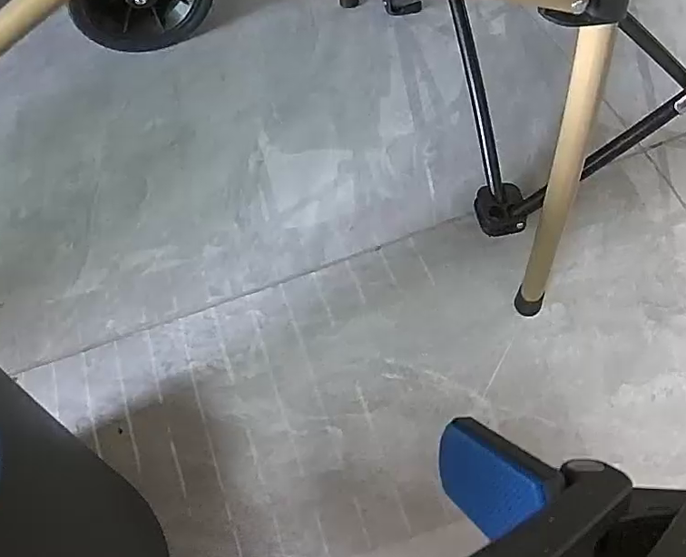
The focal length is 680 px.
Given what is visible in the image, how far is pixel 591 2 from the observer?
11.04 inches

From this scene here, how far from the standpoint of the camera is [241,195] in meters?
0.622

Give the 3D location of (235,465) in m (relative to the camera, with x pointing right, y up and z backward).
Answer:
(-0.079, -0.143, -0.496)

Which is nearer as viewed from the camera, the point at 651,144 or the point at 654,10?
the point at 651,144

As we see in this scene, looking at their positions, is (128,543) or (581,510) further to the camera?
(128,543)

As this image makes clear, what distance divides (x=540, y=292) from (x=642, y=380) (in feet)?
0.382

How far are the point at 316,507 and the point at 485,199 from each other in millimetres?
295

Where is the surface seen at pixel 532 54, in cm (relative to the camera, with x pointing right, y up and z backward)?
(21.6, 24.2, -69.9)

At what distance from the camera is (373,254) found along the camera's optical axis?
23.00 inches

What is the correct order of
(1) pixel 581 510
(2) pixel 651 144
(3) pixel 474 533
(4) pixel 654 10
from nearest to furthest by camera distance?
(1) pixel 581 510 → (3) pixel 474 533 → (2) pixel 651 144 → (4) pixel 654 10

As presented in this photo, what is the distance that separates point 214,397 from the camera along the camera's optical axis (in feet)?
1.720

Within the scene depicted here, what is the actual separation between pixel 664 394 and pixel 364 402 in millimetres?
249

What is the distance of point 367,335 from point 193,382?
0.146 metres

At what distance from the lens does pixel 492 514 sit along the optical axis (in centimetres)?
10.8

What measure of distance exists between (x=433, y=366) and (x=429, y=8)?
1.438ft

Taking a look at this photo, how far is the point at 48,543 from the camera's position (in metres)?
0.254

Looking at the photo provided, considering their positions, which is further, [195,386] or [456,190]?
[456,190]

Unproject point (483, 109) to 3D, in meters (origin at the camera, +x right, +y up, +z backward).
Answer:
(0.126, 0.145, -0.570)

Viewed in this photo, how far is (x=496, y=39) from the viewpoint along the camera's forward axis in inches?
28.07

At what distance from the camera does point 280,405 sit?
0.519 meters

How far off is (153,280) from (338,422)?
0.689 ft

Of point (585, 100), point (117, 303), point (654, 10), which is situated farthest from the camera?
point (654, 10)

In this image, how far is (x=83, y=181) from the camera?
2.113 ft
